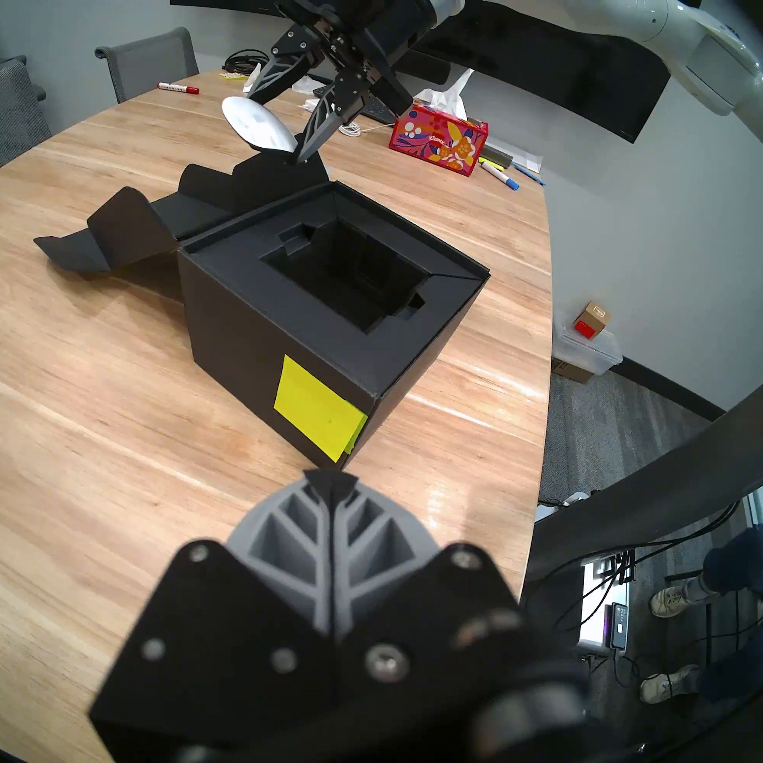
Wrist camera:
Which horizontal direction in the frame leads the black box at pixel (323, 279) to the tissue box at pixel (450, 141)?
Right.
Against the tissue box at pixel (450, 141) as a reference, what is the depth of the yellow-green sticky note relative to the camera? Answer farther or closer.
Closer.
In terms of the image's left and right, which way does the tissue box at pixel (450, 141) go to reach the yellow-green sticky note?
Left.
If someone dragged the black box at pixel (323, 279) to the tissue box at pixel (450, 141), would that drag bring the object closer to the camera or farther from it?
Farther.
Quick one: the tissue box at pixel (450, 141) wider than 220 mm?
No.
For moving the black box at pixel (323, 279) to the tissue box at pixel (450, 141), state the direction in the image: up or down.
Up.
